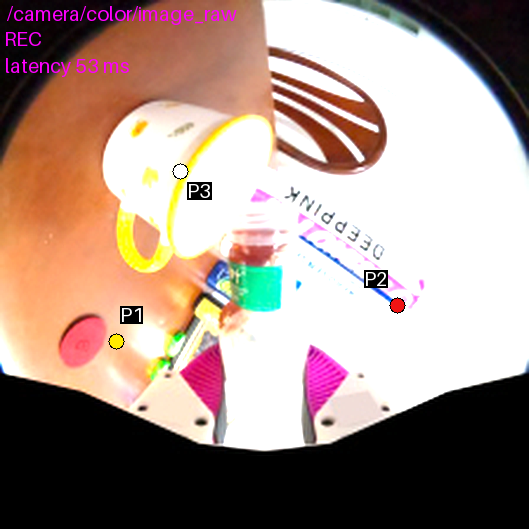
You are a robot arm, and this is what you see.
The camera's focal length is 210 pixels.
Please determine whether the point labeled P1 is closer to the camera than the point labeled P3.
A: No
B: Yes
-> A
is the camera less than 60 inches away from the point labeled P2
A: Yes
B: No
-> A
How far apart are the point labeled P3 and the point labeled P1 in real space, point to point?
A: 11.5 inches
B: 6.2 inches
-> A
